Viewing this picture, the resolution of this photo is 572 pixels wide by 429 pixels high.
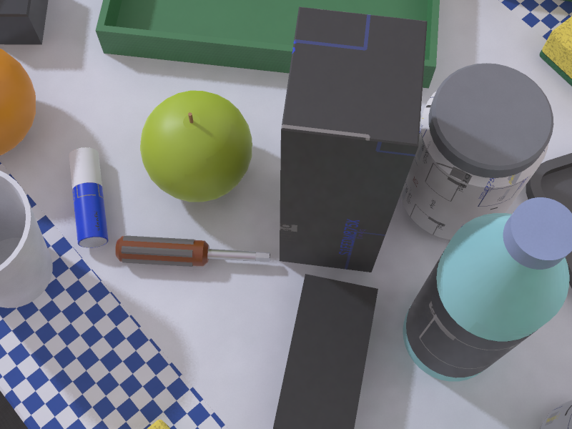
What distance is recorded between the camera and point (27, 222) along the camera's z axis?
1.527ft

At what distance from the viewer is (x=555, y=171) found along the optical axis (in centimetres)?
57.8

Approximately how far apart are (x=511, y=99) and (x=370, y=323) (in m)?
0.17

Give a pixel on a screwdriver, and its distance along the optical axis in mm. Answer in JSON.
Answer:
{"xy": [177, 252], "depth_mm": 535}

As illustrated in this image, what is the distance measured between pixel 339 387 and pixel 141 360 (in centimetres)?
13.7

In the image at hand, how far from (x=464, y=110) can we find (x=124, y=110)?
0.870ft

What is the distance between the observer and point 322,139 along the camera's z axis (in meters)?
0.37

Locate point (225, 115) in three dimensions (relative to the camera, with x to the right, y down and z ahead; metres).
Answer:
(-0.040, -0.066, 0.522)

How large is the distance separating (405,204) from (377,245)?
2.77 inches

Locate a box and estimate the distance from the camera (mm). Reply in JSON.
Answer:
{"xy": [347, 134], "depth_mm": 370}

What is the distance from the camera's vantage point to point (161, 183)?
1.737 feet

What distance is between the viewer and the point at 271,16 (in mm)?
628

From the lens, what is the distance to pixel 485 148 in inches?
17.99

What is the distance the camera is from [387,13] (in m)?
0.63

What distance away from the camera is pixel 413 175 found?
52.1 cm

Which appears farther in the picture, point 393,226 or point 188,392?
point 393,226

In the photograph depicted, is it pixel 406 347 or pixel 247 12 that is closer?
pixel 406 347

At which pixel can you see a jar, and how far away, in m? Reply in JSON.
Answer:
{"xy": [476, 146], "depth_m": 0.457}

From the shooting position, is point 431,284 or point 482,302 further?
point 431,284

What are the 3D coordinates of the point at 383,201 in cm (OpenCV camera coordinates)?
(5.4, -0.7, 43.3)

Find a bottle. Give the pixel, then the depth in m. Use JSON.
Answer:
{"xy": [490, 289], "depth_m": 0.379}
